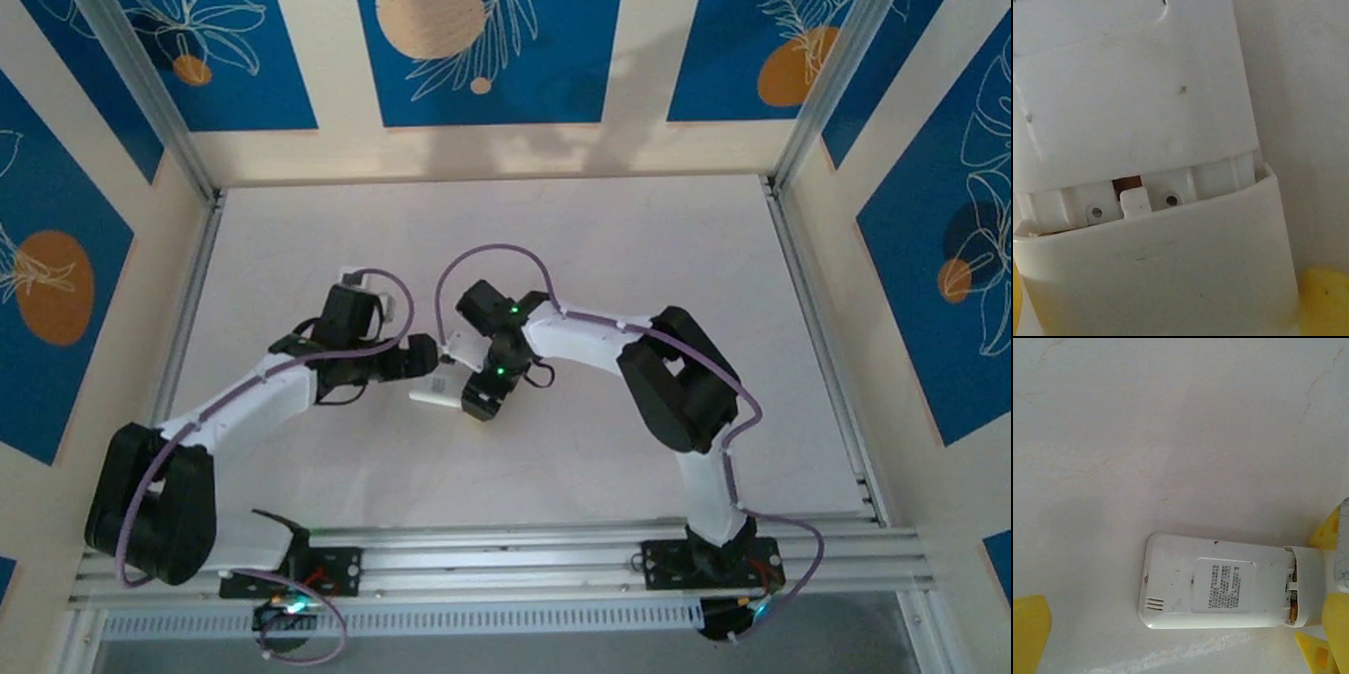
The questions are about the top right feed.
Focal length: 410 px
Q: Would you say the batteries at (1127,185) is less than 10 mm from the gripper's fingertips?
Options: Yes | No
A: No
